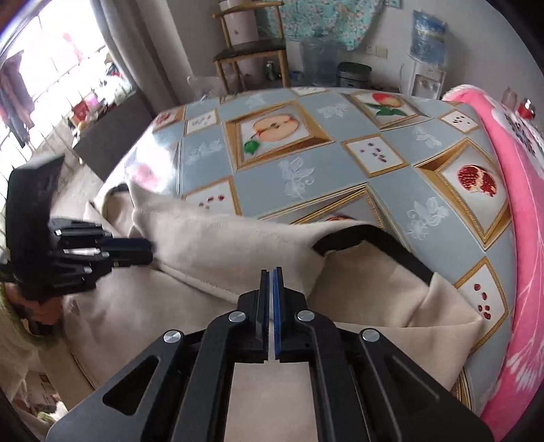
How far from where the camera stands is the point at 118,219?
0.769 ft

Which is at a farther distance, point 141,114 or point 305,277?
point 141,114

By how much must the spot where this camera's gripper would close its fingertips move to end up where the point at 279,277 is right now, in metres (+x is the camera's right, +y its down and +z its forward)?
(0.004, -0.009, -0.022)

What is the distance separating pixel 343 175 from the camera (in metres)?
0.216

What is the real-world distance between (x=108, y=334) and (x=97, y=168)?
139.5cm

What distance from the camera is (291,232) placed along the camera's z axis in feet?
0.495

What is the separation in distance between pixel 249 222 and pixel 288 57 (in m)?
1.701

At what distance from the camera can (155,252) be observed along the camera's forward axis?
0.176 meters

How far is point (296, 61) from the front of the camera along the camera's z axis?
125.4 centimetres

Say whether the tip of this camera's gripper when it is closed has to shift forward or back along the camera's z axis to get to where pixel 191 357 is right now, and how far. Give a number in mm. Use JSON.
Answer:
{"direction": "back", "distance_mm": 66}

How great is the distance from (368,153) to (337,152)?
4.0cm

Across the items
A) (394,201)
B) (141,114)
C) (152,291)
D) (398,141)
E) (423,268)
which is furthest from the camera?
(141,114)

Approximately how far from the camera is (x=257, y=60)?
4.156 ft

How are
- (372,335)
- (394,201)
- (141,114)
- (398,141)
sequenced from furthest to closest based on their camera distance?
(141,114)
(398,141)
(394,201)
(372,335)

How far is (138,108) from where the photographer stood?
1.005m

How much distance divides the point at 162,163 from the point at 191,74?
4.459 feet

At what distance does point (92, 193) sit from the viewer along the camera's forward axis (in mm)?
1130

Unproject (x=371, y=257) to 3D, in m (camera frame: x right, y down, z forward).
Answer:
(0.081, 0.026, 0.153)

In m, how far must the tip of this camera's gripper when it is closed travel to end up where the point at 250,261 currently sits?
0.026

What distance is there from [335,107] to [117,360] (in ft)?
1.460

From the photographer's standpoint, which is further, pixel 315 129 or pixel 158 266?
pixel 315 129

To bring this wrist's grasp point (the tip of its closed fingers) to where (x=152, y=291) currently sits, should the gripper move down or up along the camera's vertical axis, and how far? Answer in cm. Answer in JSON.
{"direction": "down", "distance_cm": 2.4}

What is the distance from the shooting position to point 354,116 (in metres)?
0.270

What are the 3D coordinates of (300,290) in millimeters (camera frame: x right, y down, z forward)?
(21, 46, 141)

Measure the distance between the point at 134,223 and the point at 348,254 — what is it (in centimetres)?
21.0

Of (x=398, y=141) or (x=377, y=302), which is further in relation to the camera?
(x=398, y=141)

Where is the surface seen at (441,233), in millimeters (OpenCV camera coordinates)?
(167, 8, 153)
